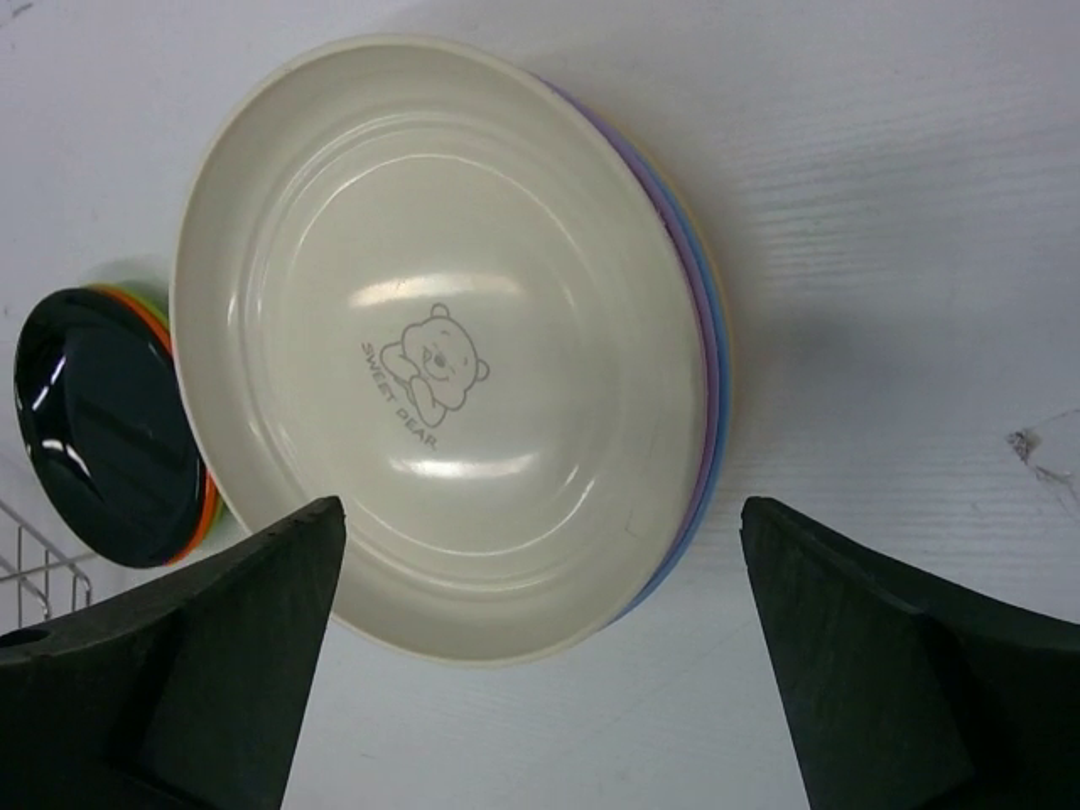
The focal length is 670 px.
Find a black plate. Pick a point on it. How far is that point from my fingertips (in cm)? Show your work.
Where the fingertips would meet: at (539, 514), depth ≈ 14.9 cm
Black plate: at (103, 422), depth ≈ 36.1 cm
Forward = object depth - fingertip depth = 36.1 - 14.9 = 21.2 cm
Right of the fingertips ≈ -24.2 cm
Down from the fingertips ≈ -1.6 cm
Total distance = √(forward² + right² + down²) = √(21.2² + (-24.2)² + (-1.6)²) = 32.2 cm
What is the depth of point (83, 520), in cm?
37.1
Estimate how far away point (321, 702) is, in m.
0.36
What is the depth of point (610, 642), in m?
0.27
